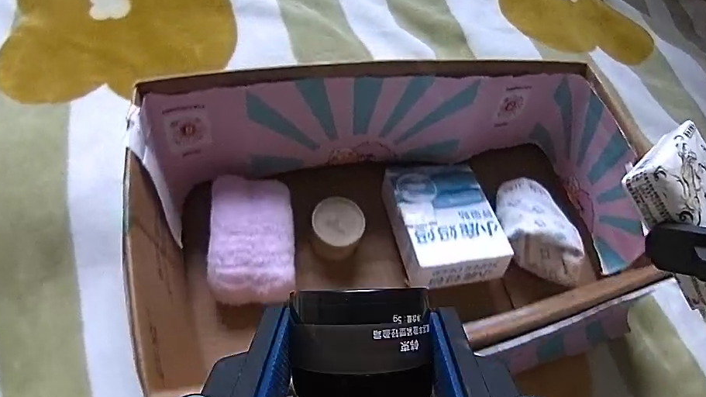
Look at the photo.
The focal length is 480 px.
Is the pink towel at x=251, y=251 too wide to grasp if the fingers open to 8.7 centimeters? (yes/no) no
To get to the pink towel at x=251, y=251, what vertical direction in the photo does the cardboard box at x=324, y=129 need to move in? down
